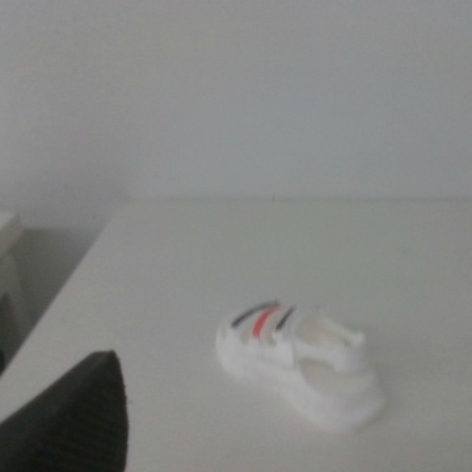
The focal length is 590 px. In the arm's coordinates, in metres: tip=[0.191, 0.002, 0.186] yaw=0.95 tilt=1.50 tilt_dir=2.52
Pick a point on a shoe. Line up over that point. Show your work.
Shoe: pixel (300, 365)
Spot straight below the gripper: below the picture
Error right in the picture ≈ -0.002 m
Error up in the picture ≈ 0.197 m
Picture right, in the arm's axes = (cos(yaw), sin(yaw)) = (cos(0.95), sin(0.95)) = (0.582, 0.813)
Picture up, in the arm's axes = (-sin(yaw), cos(yaw)) = (-0.813, 0.582)
Move = error right × picture right + error up × picture up = -0.002 × (0.582, 0.813) + 0.197 × (-0.813, 0.582) = (-0.161, 0.113) m
Goal = tip + move = (0.191, 0.002) + (-0.161, 0.113) = (0.030, 0.115) m
Length of the move = √((-0.161)² + 0.113²) = 0.197 m
Lined up already (within 0.02 m)? 0.197 ≥ 0.02, so no
